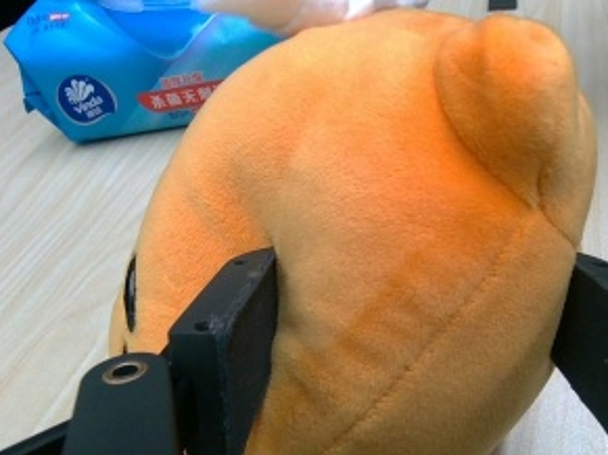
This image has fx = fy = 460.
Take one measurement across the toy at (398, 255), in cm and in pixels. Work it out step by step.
Real size: about 8.6 cm
Edges: (138, 255), (573, 255)
Apparent size = 573 - 138 = 435 px
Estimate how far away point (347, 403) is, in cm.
7.7
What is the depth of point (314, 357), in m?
0.080
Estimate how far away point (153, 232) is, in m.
0.095
